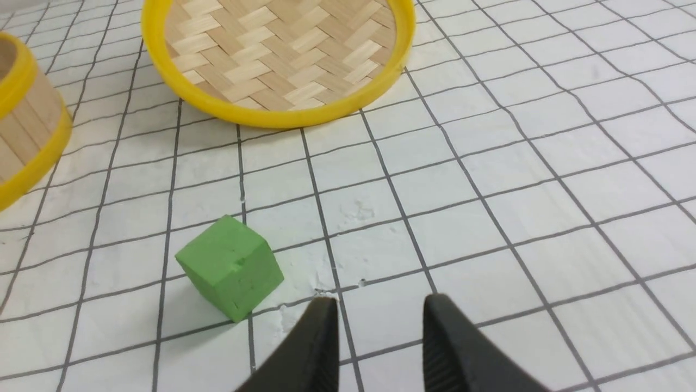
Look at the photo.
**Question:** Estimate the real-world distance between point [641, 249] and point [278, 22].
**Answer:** About 0.339 m

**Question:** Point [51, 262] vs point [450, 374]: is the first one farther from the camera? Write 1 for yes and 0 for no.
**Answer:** 1

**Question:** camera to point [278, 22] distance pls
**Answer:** About 0.438 m

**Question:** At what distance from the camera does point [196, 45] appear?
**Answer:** About 0.415 m

